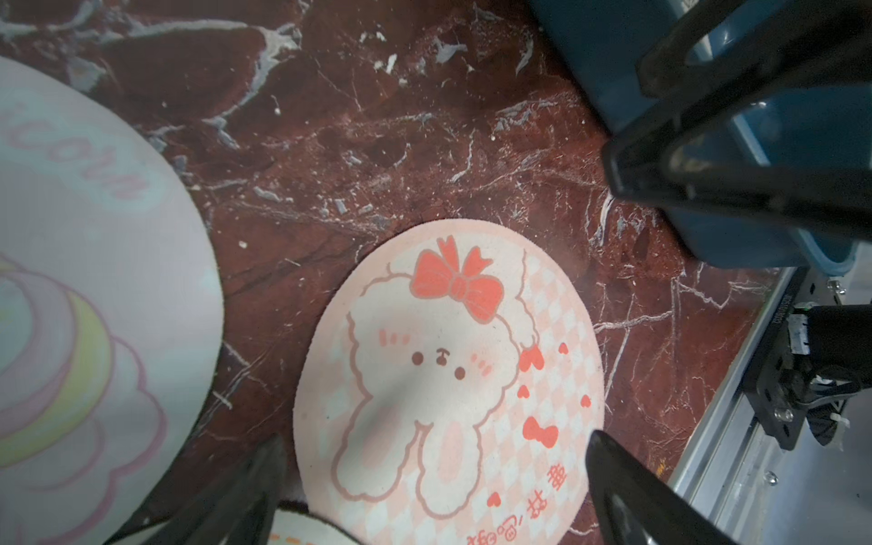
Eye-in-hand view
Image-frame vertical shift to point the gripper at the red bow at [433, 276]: Up.
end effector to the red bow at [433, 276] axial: 79 millimeters.
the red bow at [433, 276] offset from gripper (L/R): Left by 1 millimeter.
